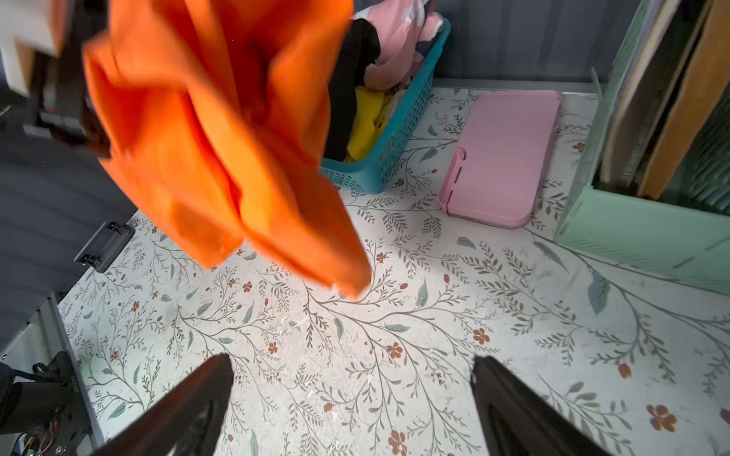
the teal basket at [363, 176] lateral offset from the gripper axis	8 millimeters right
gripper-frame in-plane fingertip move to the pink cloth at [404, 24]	53 millimeters right; 147 millimeters up
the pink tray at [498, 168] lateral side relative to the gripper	right
